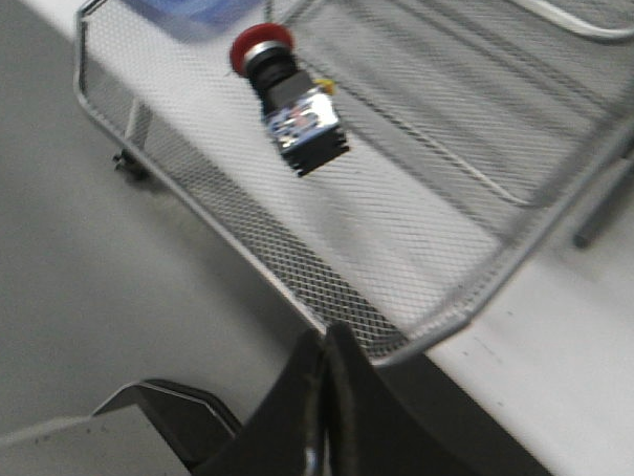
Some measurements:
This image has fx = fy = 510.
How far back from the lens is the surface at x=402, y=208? 35.1 cm
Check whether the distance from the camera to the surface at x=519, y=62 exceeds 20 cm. Yes
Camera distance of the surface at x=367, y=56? 39.7 cm
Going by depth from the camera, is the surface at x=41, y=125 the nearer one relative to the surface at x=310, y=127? No
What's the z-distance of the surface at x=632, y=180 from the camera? 33.2 cm
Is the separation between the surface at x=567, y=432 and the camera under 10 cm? No
